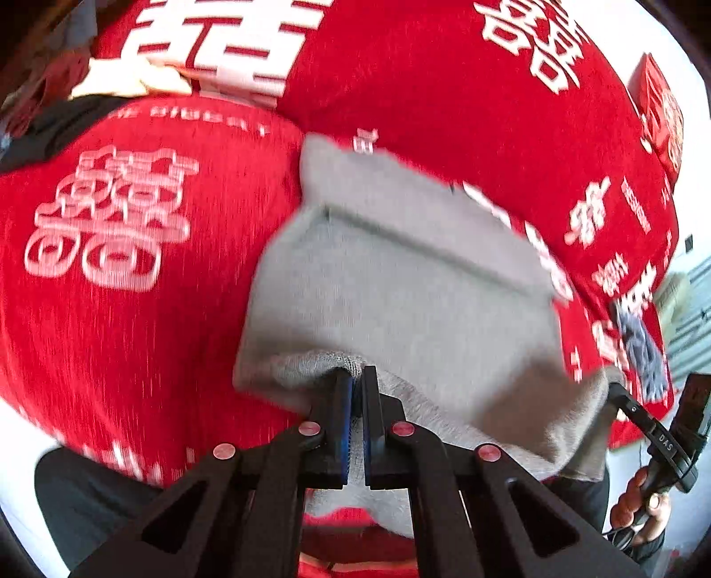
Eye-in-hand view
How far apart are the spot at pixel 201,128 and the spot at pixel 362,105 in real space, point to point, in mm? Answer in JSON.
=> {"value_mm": 252}
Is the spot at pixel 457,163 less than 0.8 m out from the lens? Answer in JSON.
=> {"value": true}
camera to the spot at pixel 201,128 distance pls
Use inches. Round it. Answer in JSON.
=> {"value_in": 10}
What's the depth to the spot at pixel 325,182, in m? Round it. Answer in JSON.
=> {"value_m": 0.24}
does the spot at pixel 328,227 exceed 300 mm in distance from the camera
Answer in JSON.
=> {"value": false}
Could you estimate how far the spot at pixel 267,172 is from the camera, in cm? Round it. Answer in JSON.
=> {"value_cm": 27}
